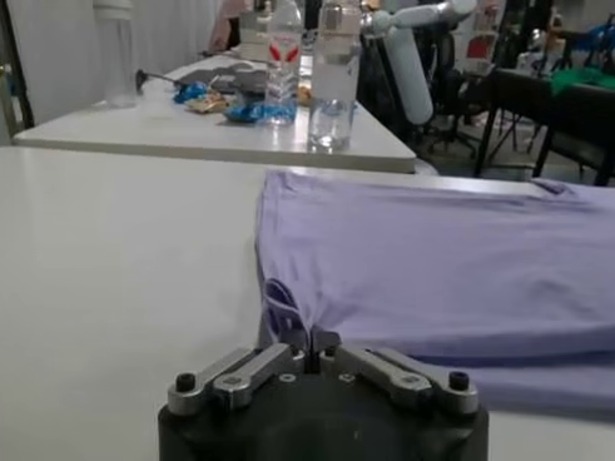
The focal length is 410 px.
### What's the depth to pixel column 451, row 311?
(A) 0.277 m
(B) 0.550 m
A

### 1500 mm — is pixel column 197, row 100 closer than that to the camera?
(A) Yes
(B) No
A

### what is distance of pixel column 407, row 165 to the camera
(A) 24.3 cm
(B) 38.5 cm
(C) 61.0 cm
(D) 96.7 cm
C

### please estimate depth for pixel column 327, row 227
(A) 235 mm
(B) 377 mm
B

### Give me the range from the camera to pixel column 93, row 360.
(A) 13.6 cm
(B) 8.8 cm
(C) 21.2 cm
C

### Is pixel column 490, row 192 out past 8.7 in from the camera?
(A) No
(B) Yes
B

